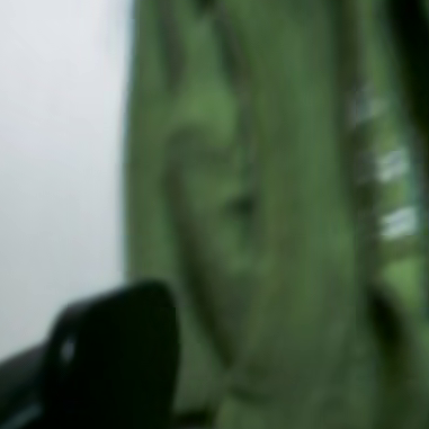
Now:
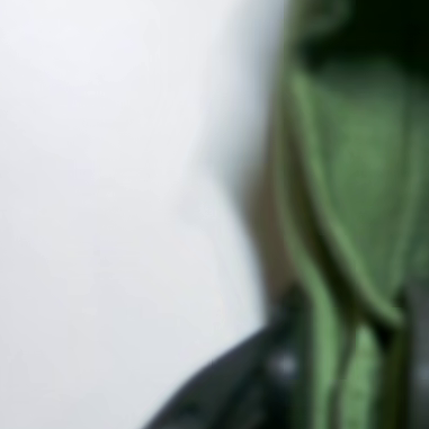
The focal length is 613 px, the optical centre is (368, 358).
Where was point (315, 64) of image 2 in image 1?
out of view
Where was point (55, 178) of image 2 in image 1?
out of view
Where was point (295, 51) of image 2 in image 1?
out of view
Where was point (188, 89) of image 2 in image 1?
out of view
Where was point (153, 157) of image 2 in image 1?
out of view
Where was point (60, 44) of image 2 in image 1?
out of view
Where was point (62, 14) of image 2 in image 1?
out of view
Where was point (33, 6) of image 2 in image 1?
out of view
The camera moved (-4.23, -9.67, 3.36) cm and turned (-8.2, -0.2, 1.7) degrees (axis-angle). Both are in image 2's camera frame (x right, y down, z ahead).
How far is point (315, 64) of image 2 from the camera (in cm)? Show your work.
Same point in image 1: out of view, so can't triangulate
Depth by eye ≈ 10.9 cm
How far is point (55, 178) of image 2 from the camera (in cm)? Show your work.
Same point in image 1: out of view, so can't triangulate
Depth by eye ≈ 10.1 cm
